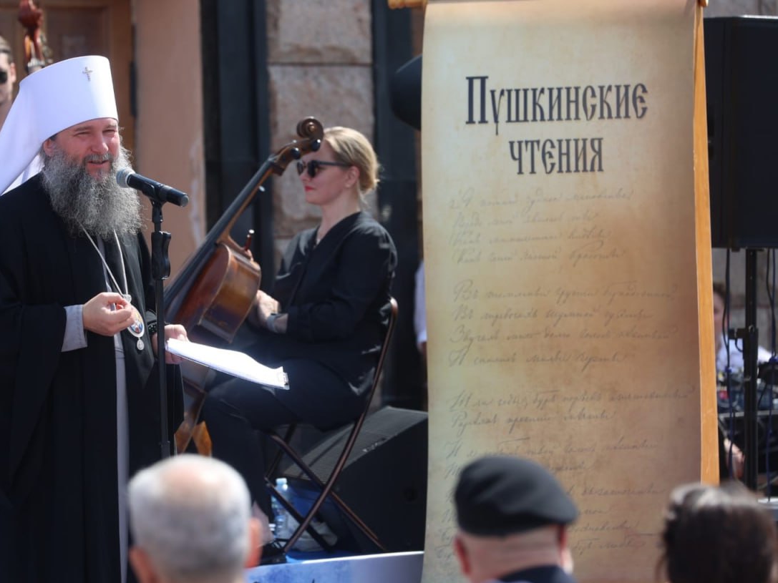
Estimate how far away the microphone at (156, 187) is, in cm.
783.2
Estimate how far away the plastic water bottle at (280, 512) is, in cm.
1180.5
